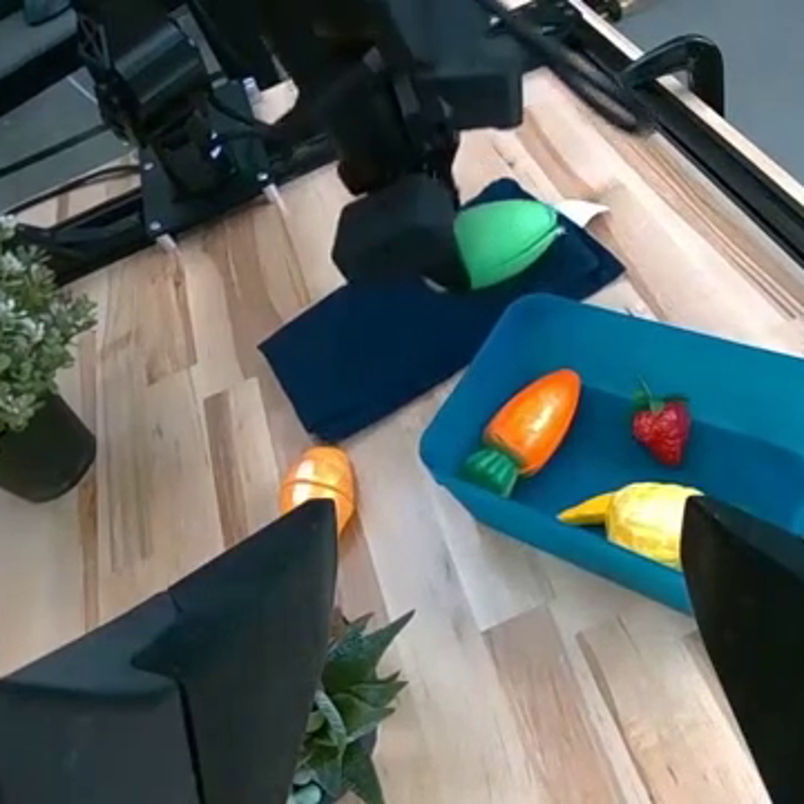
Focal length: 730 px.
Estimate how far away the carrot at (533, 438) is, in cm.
40.9
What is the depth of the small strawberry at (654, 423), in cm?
37.8
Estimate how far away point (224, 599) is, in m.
0.073
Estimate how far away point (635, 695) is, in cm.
34.2
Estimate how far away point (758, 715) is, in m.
0.085
